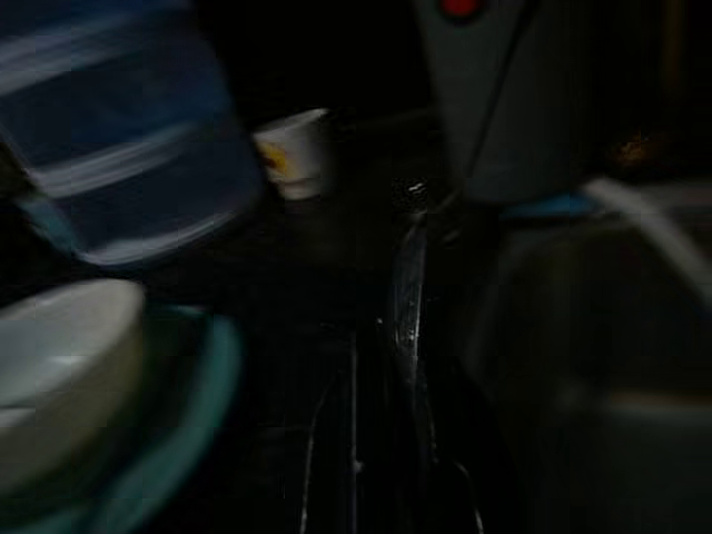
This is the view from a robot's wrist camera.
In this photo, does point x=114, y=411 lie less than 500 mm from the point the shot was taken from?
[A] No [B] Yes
B
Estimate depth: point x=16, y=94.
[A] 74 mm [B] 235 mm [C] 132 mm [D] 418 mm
D
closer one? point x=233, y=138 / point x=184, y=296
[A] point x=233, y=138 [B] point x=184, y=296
B
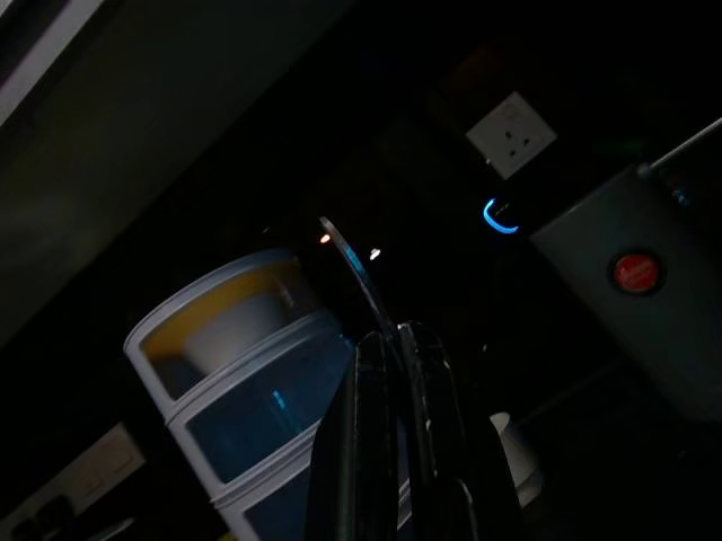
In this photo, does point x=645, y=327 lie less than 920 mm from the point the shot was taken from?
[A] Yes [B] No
A
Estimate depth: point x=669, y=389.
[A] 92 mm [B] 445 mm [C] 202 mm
B
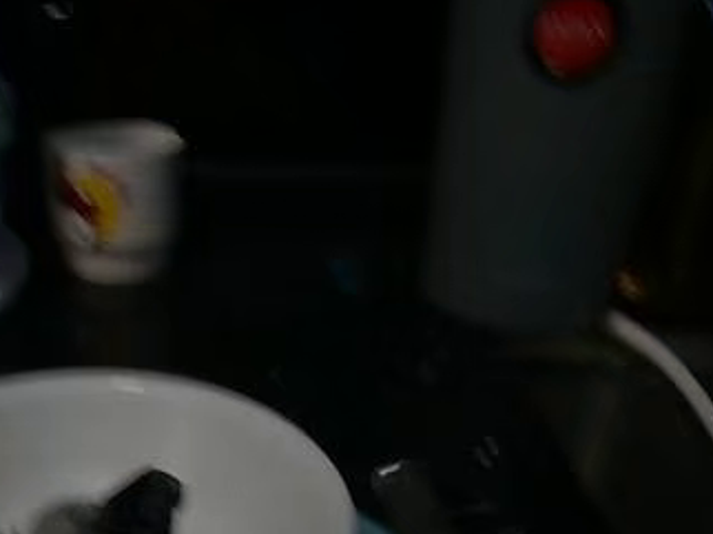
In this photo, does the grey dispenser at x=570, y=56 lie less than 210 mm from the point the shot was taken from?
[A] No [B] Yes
A
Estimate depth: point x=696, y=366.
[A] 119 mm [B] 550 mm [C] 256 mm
B
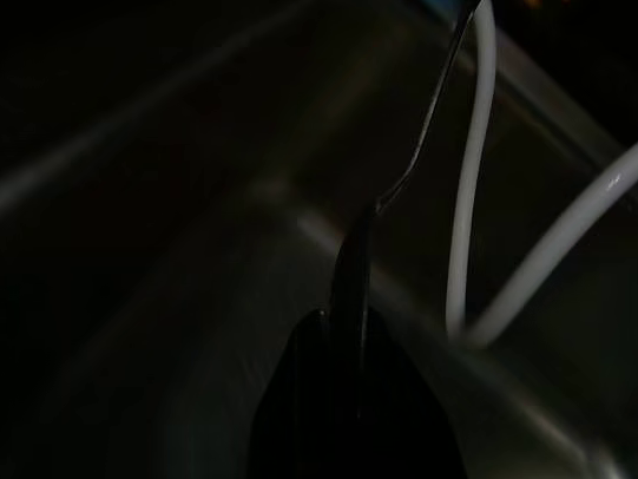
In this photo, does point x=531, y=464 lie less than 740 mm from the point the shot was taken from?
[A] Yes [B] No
A
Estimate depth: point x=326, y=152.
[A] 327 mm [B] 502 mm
A
